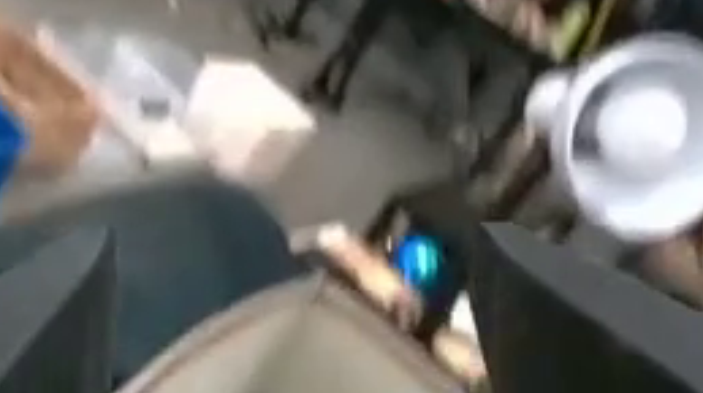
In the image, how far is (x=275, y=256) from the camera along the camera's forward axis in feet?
2.378

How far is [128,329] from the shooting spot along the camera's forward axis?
1.915ft

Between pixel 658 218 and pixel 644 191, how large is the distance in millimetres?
21

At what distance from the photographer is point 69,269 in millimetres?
87

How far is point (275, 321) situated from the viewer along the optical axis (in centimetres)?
42.5

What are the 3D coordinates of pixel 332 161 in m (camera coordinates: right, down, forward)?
(-0.091, -0.150, 3.678)

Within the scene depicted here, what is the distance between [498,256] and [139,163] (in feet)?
9.067

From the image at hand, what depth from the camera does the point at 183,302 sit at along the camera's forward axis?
0.633 metres

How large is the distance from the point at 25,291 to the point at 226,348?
31.6 centimetres

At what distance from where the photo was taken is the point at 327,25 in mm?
4690

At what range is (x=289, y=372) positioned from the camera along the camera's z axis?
1.497ft

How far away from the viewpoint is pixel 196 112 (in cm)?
293.7

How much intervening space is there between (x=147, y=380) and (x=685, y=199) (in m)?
0.444

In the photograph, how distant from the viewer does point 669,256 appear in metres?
1.947

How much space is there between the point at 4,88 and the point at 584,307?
96.26 inches

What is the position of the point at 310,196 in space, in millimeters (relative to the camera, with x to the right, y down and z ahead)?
(-160, -3, 3248)

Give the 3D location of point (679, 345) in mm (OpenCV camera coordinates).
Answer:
(26, 12, 78)
